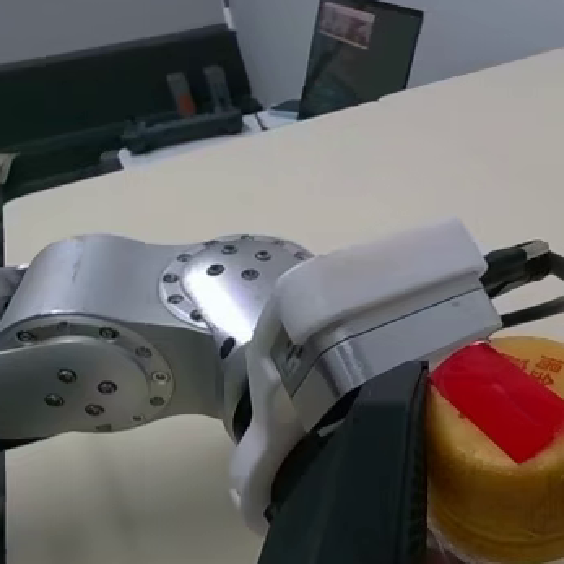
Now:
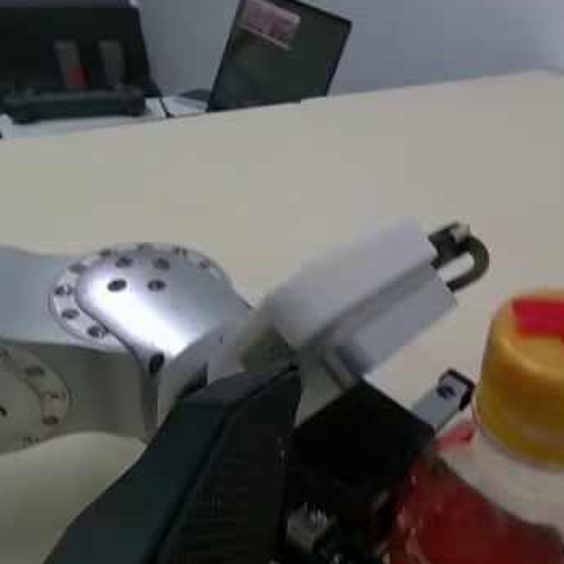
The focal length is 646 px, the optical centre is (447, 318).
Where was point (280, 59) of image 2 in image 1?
[360, 60]
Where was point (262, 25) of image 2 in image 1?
[340, 29]
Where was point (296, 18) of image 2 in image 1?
[371, 17]
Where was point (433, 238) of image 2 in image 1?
moved
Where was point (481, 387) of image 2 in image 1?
moved
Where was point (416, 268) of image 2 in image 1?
moved
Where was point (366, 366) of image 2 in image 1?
moved
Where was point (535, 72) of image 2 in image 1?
out of view
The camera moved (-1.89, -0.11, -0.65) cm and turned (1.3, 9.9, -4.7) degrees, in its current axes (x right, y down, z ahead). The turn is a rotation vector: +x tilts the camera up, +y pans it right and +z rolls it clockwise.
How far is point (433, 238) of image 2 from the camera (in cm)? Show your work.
In image 1: it moved, so can't triangulate
Depth by eye ~ 17.2 cm
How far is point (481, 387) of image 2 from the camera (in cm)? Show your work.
In image 1: it moved, so can't triangulate
Depth by eye ~ 12.5 cm
